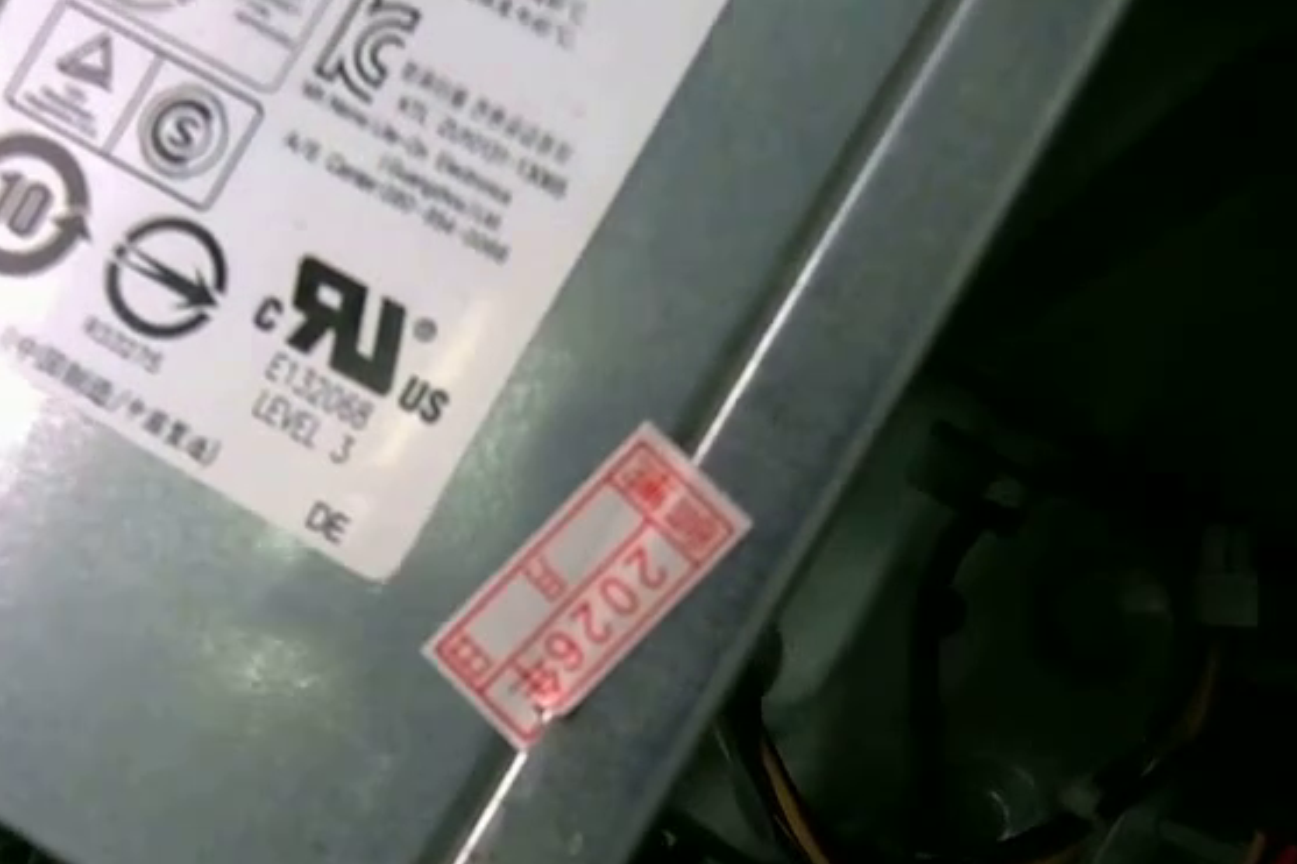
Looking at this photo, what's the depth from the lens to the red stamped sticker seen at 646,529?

1.7 inches, roughly.

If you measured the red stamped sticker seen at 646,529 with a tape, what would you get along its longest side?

I make the red stamped sticker seen at 646,529 about 0.6 inches.

